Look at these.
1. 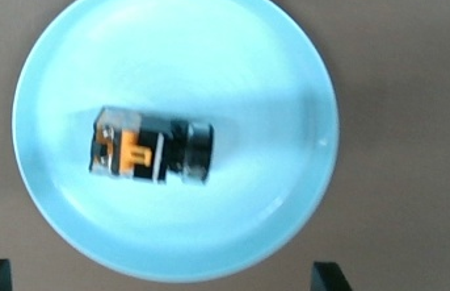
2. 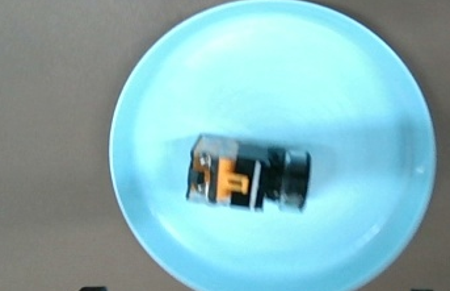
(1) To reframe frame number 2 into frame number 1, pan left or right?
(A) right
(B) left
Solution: A
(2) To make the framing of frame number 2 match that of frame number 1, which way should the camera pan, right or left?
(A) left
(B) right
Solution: B
